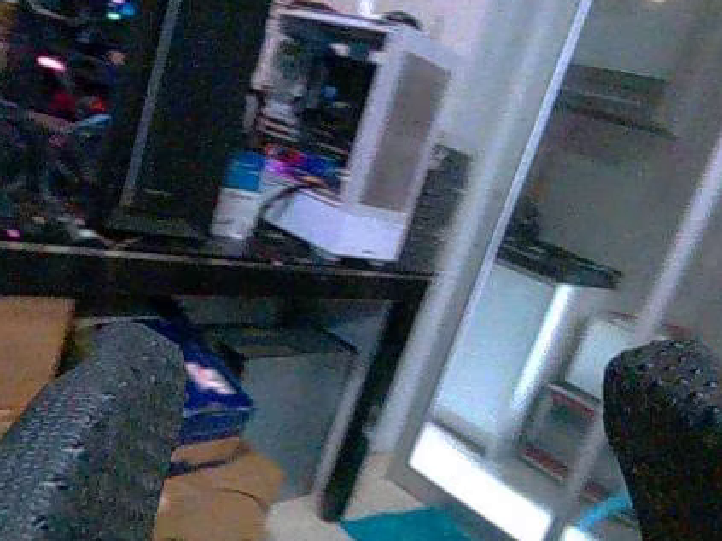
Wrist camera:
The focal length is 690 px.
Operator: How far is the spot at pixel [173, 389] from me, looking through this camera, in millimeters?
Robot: About 96 mm from the camera.
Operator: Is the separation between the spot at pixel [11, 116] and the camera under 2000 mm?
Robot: yes
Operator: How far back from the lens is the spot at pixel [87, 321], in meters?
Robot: I'd say 1.020 m.
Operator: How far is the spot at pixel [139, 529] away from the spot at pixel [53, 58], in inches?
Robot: 42.0 in or so.
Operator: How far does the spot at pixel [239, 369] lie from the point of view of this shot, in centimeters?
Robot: Maybe 127.7 cm.
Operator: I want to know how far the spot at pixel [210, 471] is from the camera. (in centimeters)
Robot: Estimated at 109.8 cm.
